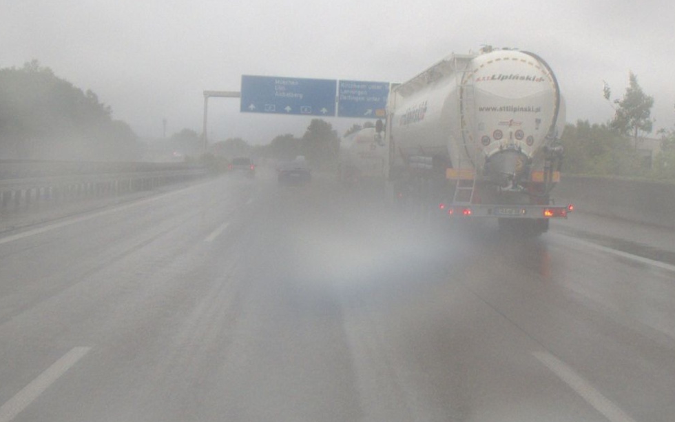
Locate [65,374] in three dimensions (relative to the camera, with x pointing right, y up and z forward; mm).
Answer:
(-1970, -1122, 8107)

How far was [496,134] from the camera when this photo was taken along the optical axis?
2106cm

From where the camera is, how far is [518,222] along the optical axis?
21.2 metres

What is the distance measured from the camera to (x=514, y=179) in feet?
69.9

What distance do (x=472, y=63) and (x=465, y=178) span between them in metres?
2.11

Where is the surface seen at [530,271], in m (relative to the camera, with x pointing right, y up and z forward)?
(3.69, -1.09, 21.39)

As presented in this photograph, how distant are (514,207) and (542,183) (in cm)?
84

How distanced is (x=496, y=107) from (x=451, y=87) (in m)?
0.97

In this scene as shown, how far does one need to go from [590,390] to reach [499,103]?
13.8m

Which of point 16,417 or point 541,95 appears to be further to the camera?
point 541,95

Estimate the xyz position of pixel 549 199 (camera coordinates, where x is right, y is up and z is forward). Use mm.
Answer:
(4121, 215, 21609)

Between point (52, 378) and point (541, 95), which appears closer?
point (52, 378)

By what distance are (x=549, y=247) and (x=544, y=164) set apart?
1.52m

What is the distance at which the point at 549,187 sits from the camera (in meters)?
21.6

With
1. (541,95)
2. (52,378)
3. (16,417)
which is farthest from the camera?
(541,95)

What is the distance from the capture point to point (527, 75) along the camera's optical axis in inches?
827

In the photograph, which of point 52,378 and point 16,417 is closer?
point 16,417

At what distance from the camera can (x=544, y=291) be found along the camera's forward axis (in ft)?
70.9

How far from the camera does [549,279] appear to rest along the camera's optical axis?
21486 mm

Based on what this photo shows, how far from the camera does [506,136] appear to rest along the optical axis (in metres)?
21.0

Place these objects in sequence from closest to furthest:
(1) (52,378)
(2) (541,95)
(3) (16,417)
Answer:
(3) (16,417) < (1) (52,378) < (2) (541,95)

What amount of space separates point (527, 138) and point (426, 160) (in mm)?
5491

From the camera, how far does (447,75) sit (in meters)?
24.8
